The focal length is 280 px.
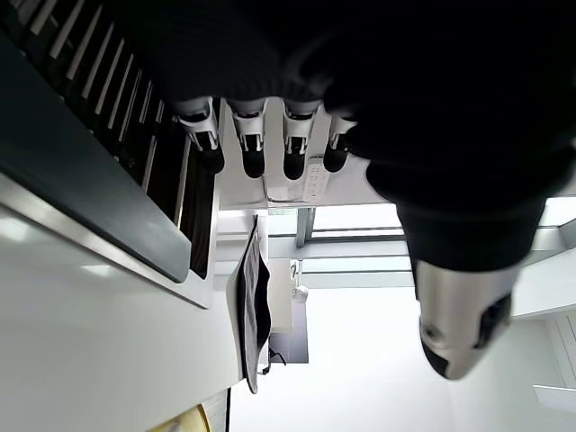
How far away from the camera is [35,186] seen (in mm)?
93

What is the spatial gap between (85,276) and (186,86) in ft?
0.281

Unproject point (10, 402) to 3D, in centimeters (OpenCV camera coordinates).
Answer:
(-7.9, 4.8, 7.7)

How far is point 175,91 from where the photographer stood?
81mm

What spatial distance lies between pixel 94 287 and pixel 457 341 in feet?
0.450

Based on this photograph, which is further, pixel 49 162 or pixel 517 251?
pixel 49 162

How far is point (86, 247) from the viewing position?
0.113 m

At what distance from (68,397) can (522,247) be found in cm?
14.7

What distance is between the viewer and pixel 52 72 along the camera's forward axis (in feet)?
0.370

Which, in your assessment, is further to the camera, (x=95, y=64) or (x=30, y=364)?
(x=95, y=64)

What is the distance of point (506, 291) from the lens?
0.249 feet

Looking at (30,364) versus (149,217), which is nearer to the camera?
(30,364)

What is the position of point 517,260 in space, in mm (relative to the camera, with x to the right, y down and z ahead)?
(54, 7, 68)

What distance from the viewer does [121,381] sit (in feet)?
0.417

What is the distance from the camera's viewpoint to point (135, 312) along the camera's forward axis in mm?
142

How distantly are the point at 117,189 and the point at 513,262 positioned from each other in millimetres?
155

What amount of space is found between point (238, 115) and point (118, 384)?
138 mm

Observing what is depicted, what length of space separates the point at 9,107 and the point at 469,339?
161 millimetres

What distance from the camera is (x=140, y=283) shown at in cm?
14.9

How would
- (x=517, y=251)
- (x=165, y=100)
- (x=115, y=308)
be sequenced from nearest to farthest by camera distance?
(x=517, y=251) < (x=165, y=100) < (x=115, y=308)

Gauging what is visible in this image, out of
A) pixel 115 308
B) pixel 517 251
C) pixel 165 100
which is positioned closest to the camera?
pixel 517 251

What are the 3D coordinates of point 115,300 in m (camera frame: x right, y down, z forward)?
(-0.081, 0.032, 0.129)

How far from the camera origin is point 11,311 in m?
0.082
